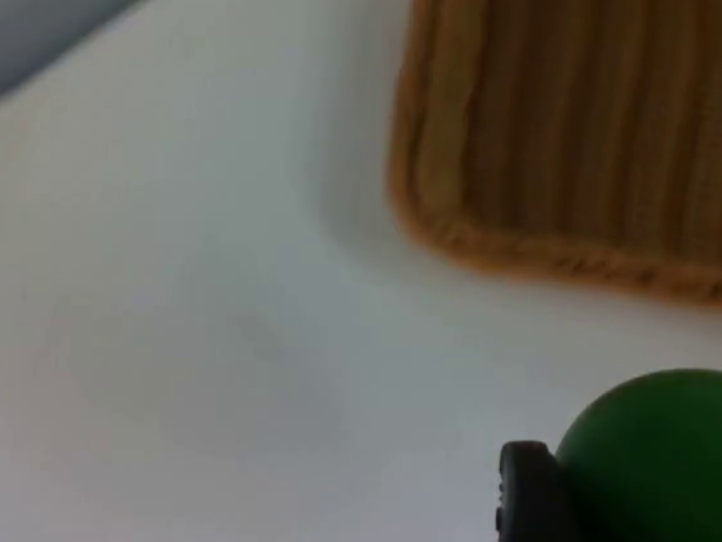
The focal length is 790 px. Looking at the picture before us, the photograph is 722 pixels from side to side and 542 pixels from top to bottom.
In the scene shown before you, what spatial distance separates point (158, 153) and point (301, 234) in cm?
7.5

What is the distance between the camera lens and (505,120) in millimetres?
346

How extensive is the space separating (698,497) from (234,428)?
25.5 cm

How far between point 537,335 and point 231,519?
0.483 ft

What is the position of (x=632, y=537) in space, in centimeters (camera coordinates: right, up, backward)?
(3.4, -3.3, -9.7)

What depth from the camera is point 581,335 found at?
33.6cm

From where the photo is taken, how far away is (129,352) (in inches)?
13.34

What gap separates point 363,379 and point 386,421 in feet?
0.065

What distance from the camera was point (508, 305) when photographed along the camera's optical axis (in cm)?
33.9

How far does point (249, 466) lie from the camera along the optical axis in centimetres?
32.6

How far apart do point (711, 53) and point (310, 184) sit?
0.187 m

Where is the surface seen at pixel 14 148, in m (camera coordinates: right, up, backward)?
(-0.154, 0.055, -0.362)

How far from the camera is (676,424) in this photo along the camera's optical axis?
0.334 ft

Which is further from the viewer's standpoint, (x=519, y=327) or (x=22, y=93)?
(x=22, y=93)

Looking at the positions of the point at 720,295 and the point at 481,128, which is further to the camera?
the point at 481,128

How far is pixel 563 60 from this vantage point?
1.155 feet

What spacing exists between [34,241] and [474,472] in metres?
0.213

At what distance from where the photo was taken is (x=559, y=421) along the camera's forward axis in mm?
327

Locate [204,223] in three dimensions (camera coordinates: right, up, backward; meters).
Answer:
(-0.069, 0.021, -0.351)

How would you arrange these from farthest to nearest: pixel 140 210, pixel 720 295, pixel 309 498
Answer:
pixel 140 210, pixel 309 498, pixel 720 295

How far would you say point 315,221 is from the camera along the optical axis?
0.350 meters

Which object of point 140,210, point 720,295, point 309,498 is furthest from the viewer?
point 140,210
